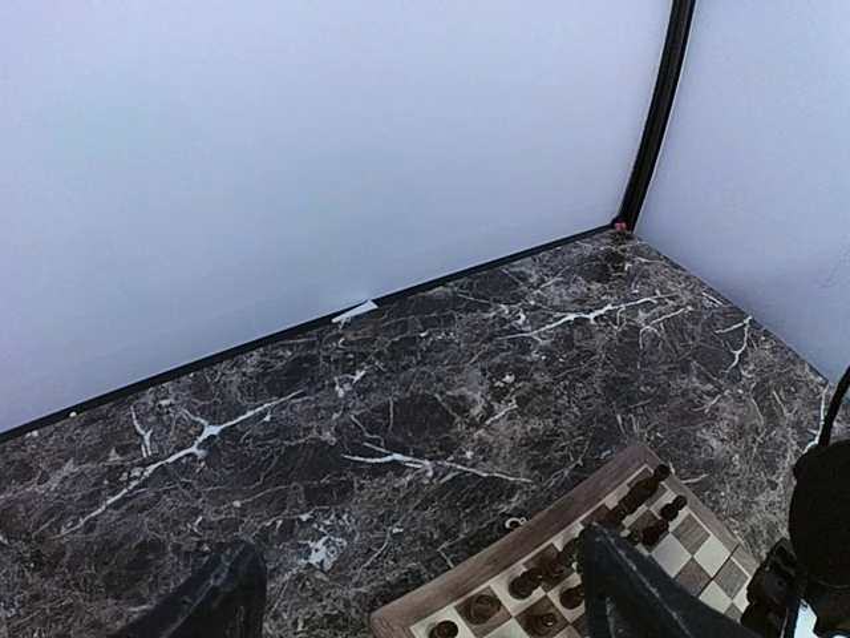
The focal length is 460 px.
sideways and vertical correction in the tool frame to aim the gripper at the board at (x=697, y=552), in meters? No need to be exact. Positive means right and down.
0.23, 0.21

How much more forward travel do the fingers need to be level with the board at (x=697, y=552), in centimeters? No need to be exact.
13

